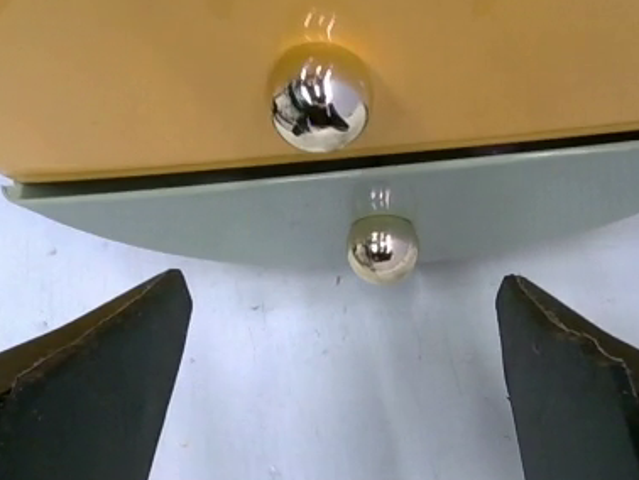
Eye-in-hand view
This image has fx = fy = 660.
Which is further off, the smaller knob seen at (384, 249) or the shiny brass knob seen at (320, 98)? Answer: smaller knob
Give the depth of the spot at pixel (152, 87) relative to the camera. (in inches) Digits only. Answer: 5.3
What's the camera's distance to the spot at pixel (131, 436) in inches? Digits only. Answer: 4.8
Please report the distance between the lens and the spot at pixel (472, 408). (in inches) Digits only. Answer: 9.3
